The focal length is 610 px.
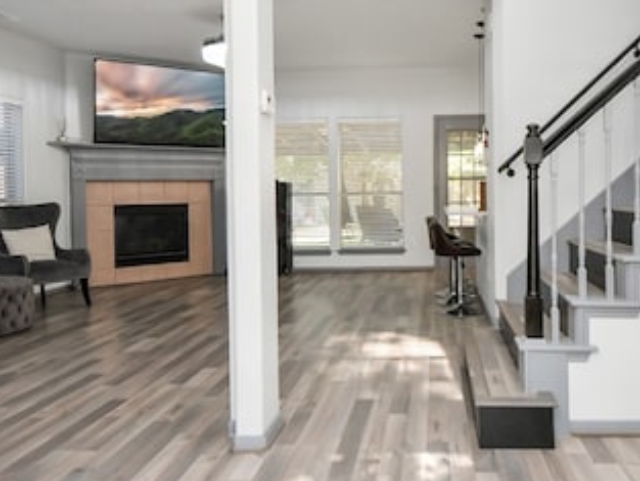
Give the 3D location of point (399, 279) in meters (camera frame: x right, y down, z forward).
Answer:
(1.03, 0.48, 7.61)

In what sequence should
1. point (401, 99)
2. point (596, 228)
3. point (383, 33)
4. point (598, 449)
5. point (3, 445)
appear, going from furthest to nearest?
1. point (401, 99)
2. point (383, 33)
3. point (596, 228)
4. point (3, 445)
5. point (598, 449)

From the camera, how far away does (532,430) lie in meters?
2.78

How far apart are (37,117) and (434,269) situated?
5013 millimetres

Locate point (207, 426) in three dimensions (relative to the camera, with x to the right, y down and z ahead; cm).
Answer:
(-54, 94, 332)

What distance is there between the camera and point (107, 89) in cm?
755

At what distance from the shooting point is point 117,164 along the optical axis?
25.5 ft

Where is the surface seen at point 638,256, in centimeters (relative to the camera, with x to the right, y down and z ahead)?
(153, 8, 275)

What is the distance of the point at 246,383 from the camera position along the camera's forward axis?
2.98 metres

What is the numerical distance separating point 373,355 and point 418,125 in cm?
448

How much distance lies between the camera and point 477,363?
11.2ft

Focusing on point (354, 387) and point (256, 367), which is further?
point (354, 387)

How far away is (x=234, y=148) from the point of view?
288 cm

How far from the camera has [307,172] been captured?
27.9ft

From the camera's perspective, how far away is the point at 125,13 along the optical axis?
19.2 ft

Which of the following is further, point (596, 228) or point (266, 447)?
point (596, 228)

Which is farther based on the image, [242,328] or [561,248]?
[561,248]

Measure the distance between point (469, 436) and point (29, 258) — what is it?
4.91 meters

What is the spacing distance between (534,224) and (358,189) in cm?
541

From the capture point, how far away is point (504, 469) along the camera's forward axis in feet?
8.56

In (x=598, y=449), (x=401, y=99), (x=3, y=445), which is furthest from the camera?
(x=401, y=99)

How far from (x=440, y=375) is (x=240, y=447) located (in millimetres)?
1449

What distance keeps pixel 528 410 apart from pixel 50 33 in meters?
6.23
